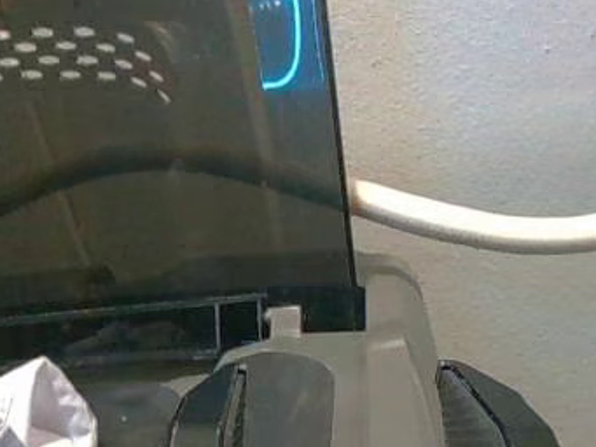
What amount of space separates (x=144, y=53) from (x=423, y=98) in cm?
24.3

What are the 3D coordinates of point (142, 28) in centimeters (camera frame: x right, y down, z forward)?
(-7.1, -8.7, 32.5)

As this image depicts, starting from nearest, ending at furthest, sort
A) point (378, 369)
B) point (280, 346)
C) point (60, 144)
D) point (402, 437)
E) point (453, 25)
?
point (402, 437) < point (378, 369) < point (280, 346) < point (60, 144) < point (453, 25)

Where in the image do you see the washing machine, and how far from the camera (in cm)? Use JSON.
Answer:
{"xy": [383, 407], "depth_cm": 23.0}

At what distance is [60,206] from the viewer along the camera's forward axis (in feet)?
1.16

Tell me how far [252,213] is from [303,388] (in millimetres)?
93

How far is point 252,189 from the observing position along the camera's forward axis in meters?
0.33

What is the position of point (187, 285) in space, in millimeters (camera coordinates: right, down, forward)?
(-55, 32, 348)

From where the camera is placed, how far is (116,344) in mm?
341

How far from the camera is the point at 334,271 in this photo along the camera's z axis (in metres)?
0.33

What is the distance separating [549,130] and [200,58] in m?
0.29

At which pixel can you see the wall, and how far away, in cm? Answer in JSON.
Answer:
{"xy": [530, 39], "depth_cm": 49.5}

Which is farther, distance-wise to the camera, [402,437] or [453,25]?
[453,25]

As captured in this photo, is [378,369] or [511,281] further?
[511,281]

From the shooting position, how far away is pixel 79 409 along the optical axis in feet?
1.07

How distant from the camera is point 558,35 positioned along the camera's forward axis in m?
0.49

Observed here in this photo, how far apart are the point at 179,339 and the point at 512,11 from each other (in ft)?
1.06

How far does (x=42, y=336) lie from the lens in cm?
35.0

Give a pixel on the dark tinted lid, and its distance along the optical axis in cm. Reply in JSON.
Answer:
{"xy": [7, 110], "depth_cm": 34.6}

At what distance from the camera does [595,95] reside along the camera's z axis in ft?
1.64
